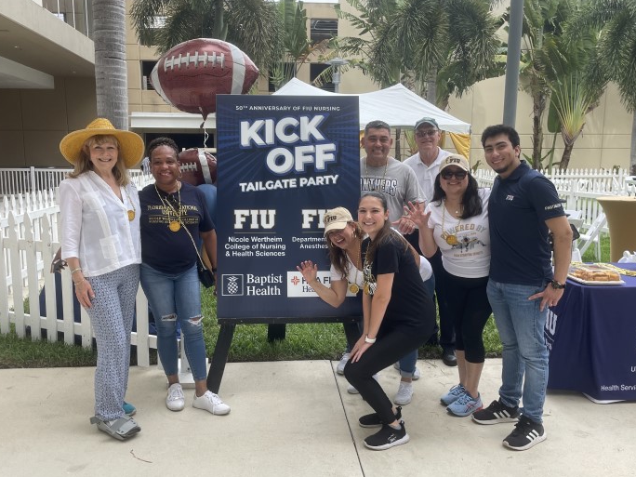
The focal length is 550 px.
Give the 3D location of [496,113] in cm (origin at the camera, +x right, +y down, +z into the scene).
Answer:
(819, -574, 2565)

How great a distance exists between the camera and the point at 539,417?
10.9ft

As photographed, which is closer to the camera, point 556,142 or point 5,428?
point 5,428

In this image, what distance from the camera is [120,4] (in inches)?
247

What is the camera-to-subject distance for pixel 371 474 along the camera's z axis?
9.78 feet

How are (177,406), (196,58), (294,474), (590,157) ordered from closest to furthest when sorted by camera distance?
(294,474)
(177,406)
(196,58)
(590,157)

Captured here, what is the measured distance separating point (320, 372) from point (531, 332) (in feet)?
5.87

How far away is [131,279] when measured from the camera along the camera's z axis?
3.39 m

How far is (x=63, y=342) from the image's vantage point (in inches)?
188

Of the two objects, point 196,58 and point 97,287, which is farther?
point 196,58

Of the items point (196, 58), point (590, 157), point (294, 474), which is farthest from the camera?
point (590, 157)

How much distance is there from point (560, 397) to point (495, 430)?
782 mm

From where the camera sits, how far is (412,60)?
16.9 meters

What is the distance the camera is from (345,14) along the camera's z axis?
23641mm

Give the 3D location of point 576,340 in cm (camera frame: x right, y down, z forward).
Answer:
(179, 71, 389)

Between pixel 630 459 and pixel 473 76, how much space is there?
54.7 ft

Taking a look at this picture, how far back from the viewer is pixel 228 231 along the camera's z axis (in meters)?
3.71

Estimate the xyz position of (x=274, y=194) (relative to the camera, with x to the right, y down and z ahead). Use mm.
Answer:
(-294, -295, 3710)

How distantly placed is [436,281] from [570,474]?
1.64 metres

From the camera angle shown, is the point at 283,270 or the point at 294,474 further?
the point at 283,270

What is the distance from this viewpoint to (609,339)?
12.6 feet

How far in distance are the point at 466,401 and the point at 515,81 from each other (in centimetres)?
430

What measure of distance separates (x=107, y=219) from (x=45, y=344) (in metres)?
2.20
